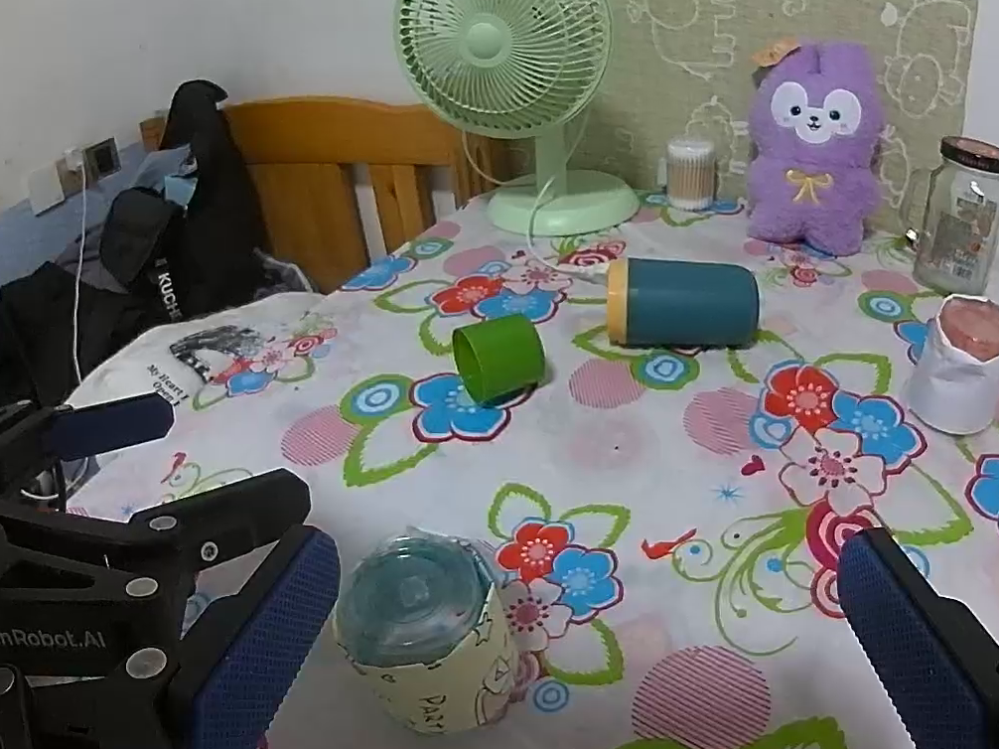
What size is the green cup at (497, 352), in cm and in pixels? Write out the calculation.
Real span ~ 5.0 cm
Endpoints: (487, 320), (511, 393)
Span in the image = sqrt((511 - 487)**2 + (393 - 320)**2) = 77 px
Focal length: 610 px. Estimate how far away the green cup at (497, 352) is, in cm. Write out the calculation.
Distance = focal length * real span / span in the image = 610 * 5.0 / 77 = 39.6 cm
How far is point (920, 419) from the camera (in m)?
0.371
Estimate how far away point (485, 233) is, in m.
0.648
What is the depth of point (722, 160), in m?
0.688
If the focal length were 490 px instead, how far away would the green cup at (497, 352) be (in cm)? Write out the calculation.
Distance = focal length * real span / span in the image = 490 * 5.0 / 77 = 31.8 cm
